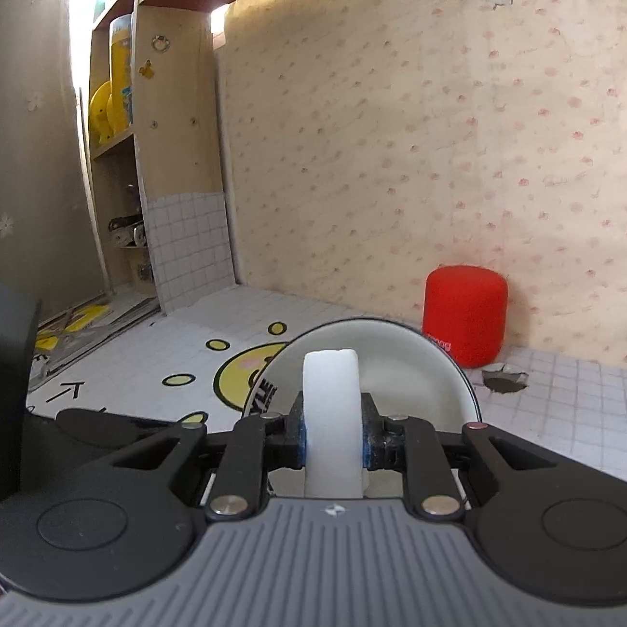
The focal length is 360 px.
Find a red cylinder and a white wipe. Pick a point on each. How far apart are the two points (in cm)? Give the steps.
Red cylinder: at (465, 299), depth ~ 27.0 cm
White wipe: at (342, 449), depth ~ 9.2 cm
Gap in the image plane ~ 11.0 cm
Depth gap = 27.0 - 9.2 = 17.8 cm
Straight-line distance = sqrt(gap in the image plane**2 + depth gap**2) = sqrt(11.0**2 + 17.8**2) = 20.9 cm
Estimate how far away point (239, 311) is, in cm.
43.2
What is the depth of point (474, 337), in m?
0.275
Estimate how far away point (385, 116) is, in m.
0.298
